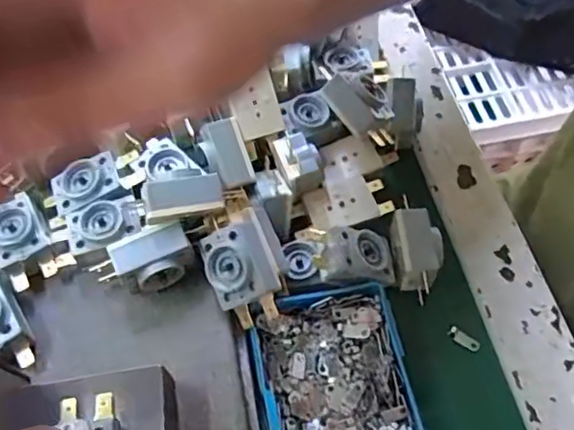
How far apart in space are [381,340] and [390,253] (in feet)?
0.165

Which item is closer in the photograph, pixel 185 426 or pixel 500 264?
pixel 185 426

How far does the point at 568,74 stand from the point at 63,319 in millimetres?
616

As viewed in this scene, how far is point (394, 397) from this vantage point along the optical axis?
0.899 feet

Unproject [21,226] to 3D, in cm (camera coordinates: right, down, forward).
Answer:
(-13.7, 0.6, 29.1)

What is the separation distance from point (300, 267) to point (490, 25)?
0.460 metres

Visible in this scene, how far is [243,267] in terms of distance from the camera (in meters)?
0.276

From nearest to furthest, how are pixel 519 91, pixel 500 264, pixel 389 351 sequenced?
pixel 389 351, pixel 500 264, pixel 519 91

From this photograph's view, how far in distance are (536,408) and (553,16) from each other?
49.7 cm

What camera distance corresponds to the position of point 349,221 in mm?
323

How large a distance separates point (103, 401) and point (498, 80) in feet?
1.972

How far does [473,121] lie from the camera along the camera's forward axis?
2.161 ft

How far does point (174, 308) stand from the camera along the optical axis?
0.937ft

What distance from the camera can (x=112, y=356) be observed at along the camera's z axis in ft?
0.912

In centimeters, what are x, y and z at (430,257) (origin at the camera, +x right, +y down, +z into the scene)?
(7.4, 2.2, 30.3)

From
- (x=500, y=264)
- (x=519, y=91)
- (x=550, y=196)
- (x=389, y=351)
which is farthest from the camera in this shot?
(x=519, y=91)

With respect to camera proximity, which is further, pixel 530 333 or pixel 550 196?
pixel 550 196

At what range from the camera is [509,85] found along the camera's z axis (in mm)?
683

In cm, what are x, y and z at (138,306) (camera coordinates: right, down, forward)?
(-7.5, 4.6, 28.8)

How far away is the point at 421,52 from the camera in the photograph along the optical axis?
0.411 metres

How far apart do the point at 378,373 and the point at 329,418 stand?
0.031 m

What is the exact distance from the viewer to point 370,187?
0.341 meters

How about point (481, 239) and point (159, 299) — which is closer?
point (159, 299)
